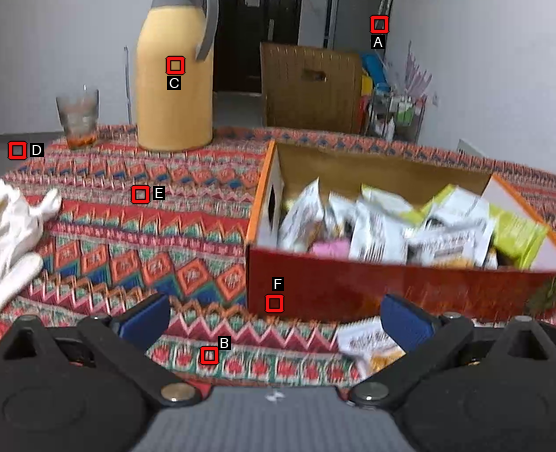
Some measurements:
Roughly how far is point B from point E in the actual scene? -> roughly 26.2 centimetres
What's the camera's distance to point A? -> It's 251.0 centimetres away.
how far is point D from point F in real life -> Estimated: 338.2 centimetres.
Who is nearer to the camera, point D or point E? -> Point E is closer to the camera.
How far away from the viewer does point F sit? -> That's 24.8 centimetres.
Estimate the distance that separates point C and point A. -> Roughly 281.5 centimetres.
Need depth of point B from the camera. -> 22.1 centimetres from the camera.
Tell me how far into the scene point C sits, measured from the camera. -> I'd say 45.8 centimetres.
